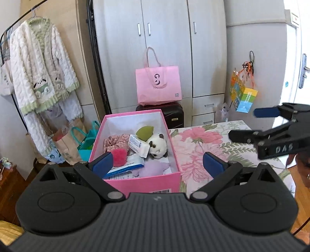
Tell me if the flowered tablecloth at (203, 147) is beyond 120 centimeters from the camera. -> no
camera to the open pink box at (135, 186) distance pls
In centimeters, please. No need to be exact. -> approx. 27 centimeters
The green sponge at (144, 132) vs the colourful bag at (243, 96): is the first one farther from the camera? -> no
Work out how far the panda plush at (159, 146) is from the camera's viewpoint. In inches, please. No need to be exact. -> approx. 16 inches
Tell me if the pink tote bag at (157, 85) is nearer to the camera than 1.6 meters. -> yes
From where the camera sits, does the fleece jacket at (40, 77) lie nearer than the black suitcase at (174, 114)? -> yes
